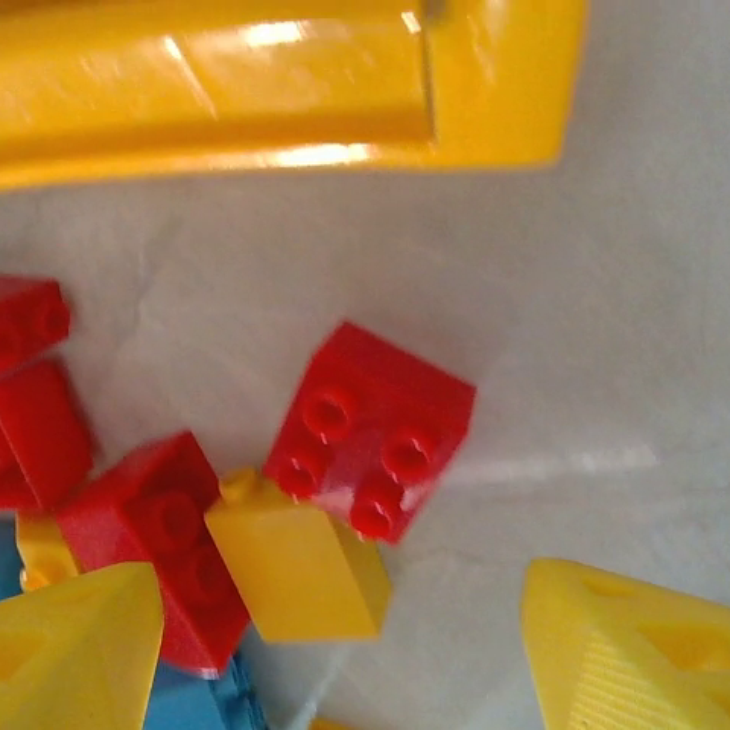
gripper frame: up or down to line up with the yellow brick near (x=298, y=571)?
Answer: down
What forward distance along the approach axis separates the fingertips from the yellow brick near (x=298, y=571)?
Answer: 3.2cm
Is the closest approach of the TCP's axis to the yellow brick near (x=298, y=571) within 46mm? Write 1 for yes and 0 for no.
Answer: 1
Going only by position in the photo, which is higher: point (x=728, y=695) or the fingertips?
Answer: the fingertips
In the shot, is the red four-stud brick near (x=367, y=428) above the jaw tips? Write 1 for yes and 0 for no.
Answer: 1
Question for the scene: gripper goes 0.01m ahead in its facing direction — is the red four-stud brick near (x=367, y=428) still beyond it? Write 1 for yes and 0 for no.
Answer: 1
